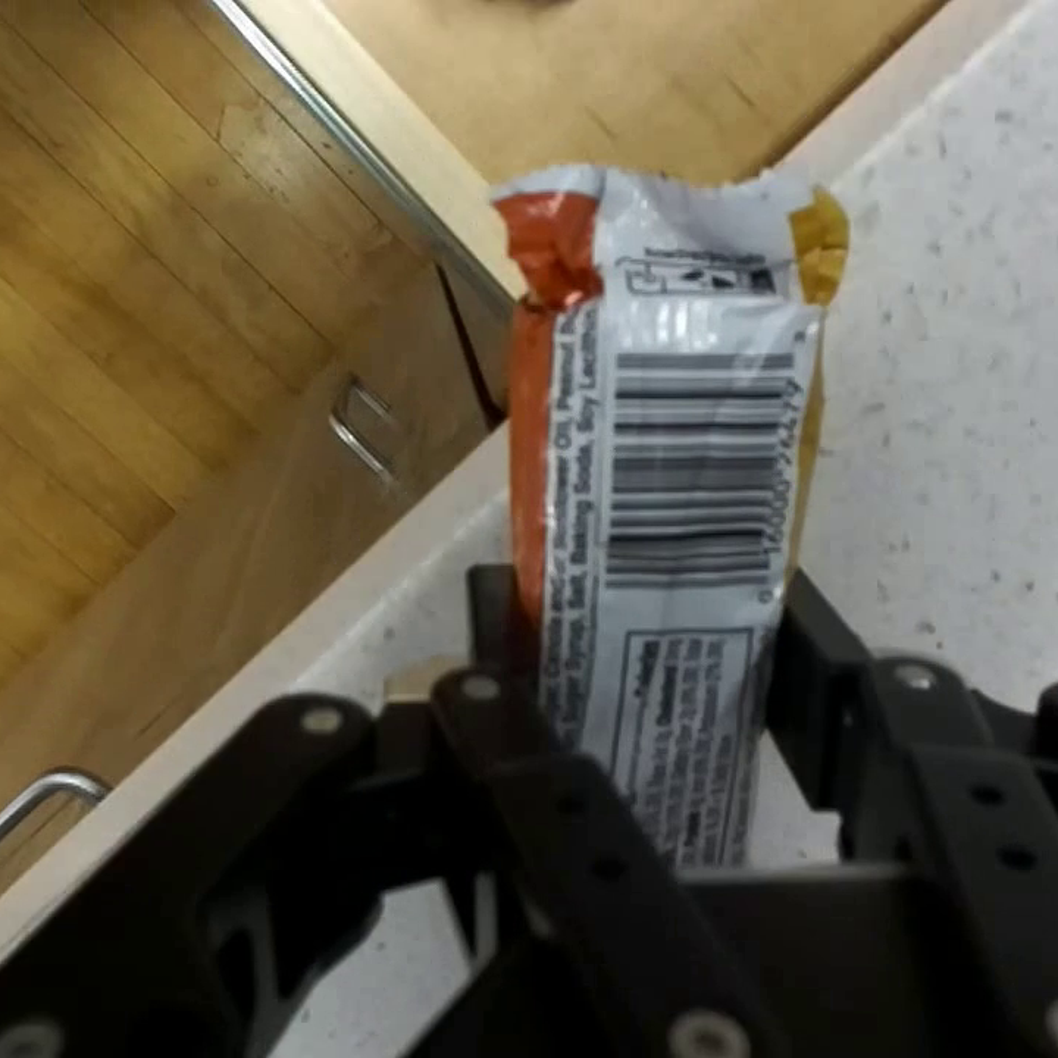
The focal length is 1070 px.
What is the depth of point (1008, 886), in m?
0.082
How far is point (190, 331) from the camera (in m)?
1.025
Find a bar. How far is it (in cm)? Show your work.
Pixel: (701, 443)
Opposite edges: (510, 510), (793, 523)
Span in the image = sqrt((793 - 510)^2 + (523 - 510)^2) = 283 px
True span ≈ 3.8 cm
Depth = focal length * true span / span in the image = 1070 * 3.8 / 283 = 14.4 cm
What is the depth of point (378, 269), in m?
1.012
